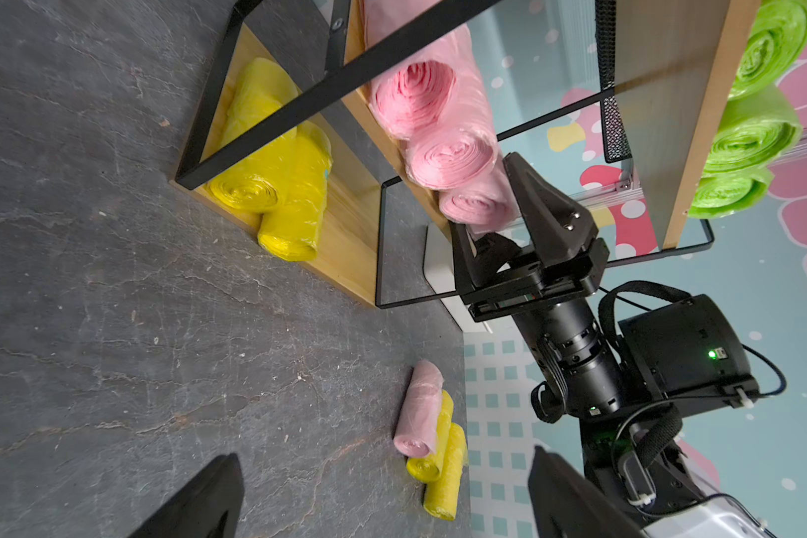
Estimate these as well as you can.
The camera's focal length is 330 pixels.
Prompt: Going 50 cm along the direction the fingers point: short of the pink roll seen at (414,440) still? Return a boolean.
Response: False

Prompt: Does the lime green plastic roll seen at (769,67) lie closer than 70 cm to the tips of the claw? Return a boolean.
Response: True

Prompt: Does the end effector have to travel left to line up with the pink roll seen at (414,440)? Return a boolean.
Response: False

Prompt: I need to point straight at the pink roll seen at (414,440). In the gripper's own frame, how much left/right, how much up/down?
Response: Right by 4.6 cm, down by 28.7 cm

